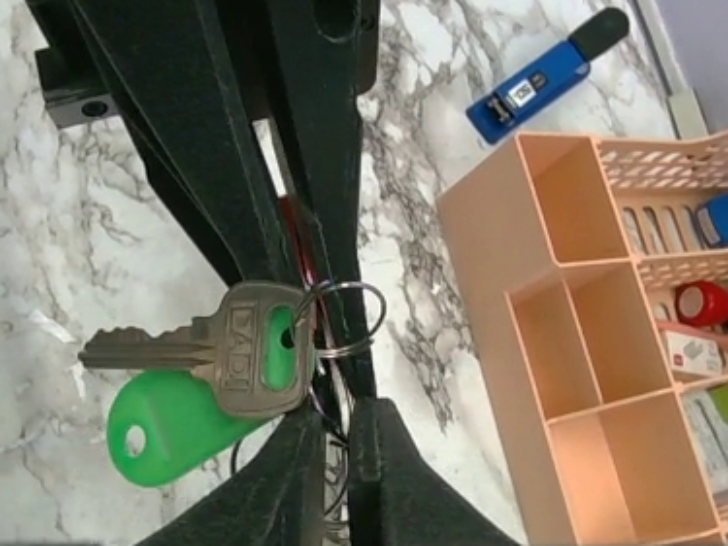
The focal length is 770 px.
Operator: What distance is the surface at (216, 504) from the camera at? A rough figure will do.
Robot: 9 cm
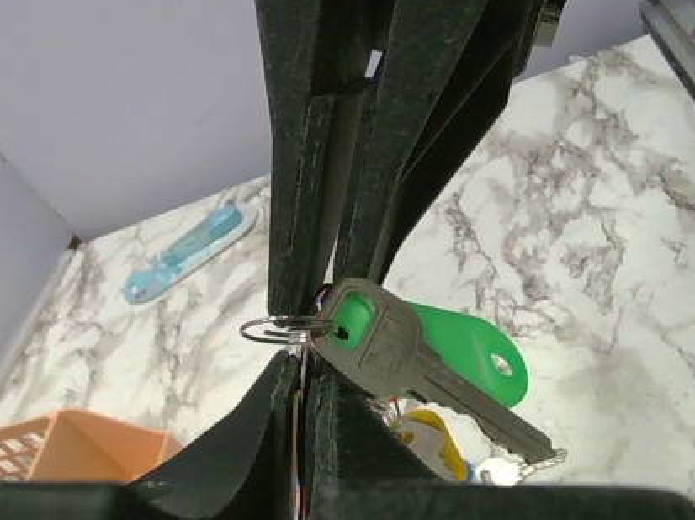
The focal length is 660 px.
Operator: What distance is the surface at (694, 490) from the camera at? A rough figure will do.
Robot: 32 cm
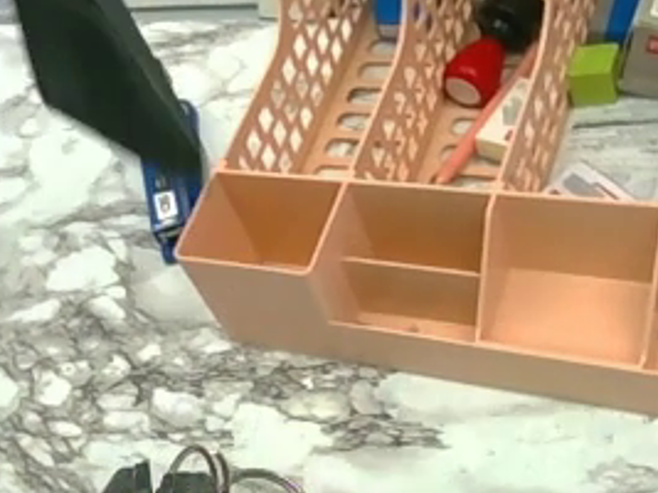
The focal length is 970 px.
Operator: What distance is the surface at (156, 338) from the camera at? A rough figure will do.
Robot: 62 cm
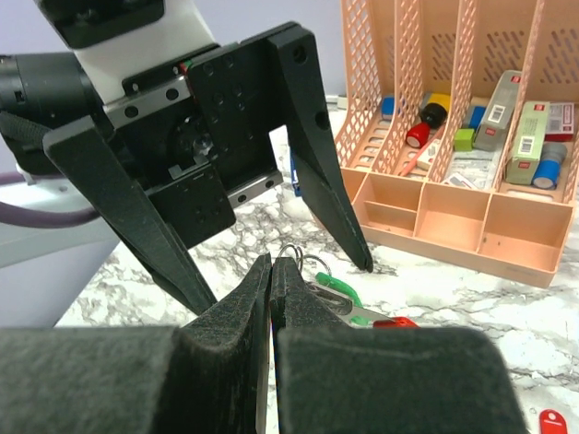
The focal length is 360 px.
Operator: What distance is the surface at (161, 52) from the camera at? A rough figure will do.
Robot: 16 cm
